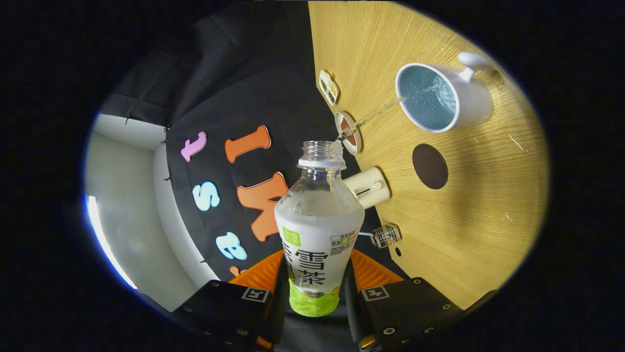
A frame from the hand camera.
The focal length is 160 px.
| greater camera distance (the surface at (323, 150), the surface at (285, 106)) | the surface at (285, 106) |
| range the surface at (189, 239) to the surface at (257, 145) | 123.1 centimeters |
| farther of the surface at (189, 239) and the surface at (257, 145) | the surface at (189, 239) |
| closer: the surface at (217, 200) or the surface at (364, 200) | the surface at (364, 200) |
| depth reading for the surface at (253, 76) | 84.2 centimeters |
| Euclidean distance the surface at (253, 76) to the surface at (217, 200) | 103.2 centimeters |
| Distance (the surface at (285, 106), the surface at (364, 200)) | 74.6 centimeters |
